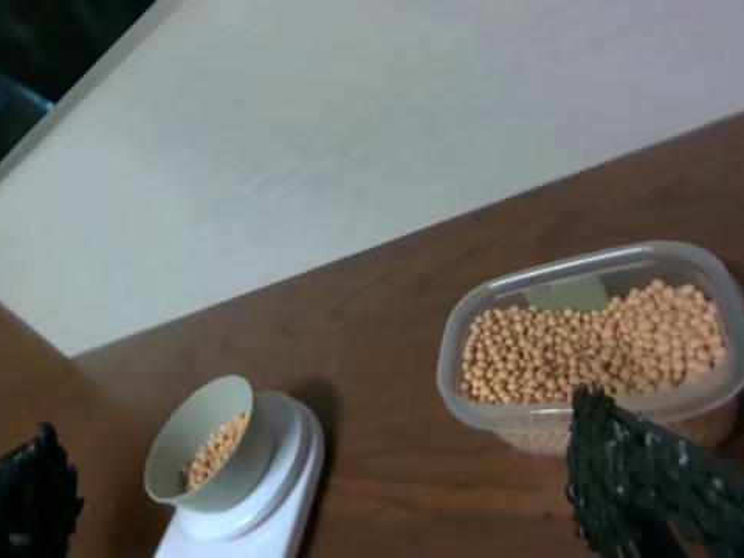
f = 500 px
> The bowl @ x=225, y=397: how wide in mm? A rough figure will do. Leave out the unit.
112
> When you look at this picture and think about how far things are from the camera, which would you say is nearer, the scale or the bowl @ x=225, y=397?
scale
